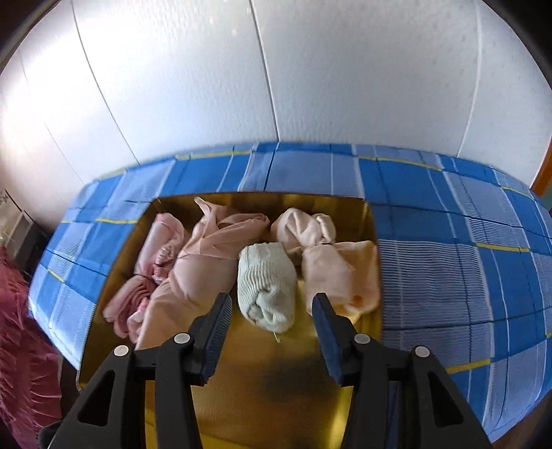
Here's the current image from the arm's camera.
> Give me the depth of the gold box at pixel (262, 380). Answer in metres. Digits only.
0.197
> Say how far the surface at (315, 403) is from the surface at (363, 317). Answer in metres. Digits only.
0.108
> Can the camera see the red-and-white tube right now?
No.
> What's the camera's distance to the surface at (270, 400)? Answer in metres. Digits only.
0.182
